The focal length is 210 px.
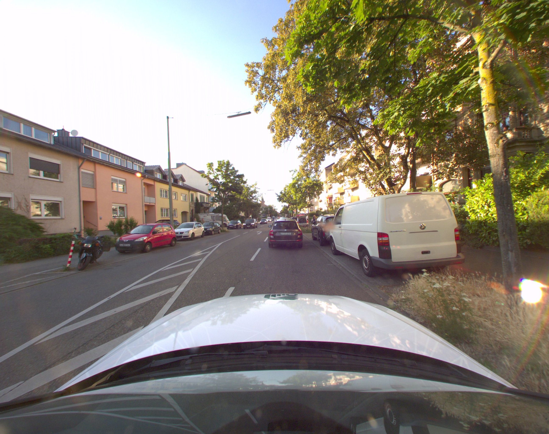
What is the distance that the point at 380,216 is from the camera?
4.55 m

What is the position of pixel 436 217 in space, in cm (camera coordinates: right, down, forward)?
(346, 3, 448)

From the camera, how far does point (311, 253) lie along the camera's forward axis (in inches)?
338

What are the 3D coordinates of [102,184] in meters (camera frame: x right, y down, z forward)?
(-18.42, -3.28, 21.50)

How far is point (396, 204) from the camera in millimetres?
4553

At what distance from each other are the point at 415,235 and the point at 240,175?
77.9 ft

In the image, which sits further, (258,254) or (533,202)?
(258,254)

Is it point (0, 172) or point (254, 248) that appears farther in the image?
point (0, 172)

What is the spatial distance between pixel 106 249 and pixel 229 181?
62.1 ft

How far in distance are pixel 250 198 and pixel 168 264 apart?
3530 cm

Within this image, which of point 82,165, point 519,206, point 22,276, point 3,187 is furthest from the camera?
point 82,165

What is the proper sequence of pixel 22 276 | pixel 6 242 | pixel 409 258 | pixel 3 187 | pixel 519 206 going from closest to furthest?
pixel 409 258, pixel 519 206, pixel 22 276, pixel 6 242, pixel 3 187

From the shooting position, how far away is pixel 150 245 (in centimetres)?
1110

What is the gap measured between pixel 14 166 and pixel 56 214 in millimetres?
5826

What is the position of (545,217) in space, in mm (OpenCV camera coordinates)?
(6667, 42, 5121)

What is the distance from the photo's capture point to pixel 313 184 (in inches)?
786

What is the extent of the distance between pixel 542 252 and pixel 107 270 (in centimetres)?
1317

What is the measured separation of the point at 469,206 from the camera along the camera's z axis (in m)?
7.32

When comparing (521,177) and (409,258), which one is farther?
(521,177)

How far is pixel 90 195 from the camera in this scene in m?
20.2

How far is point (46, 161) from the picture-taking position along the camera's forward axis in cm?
1652

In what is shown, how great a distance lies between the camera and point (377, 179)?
11.0 metres

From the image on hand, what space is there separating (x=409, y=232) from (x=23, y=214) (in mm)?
23725
